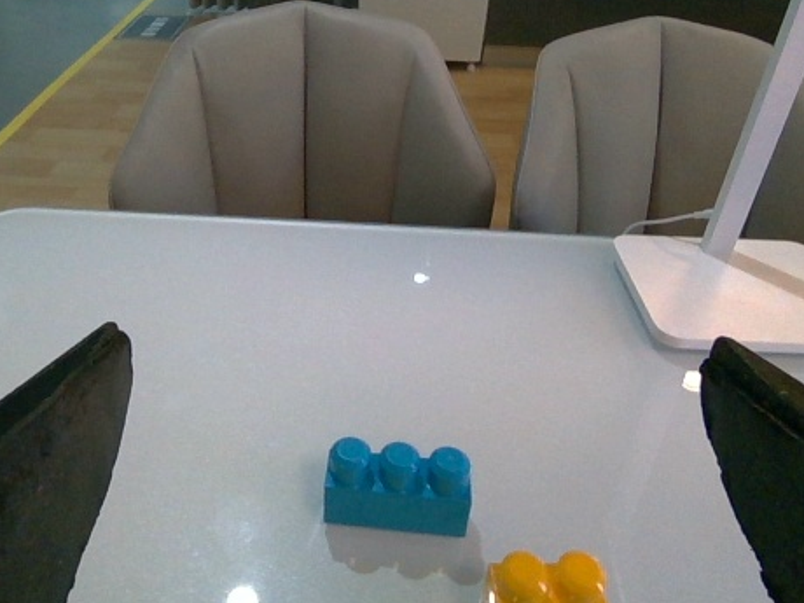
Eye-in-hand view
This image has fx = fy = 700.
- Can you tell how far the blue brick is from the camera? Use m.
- 0.443 m
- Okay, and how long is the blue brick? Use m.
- 0.094 m
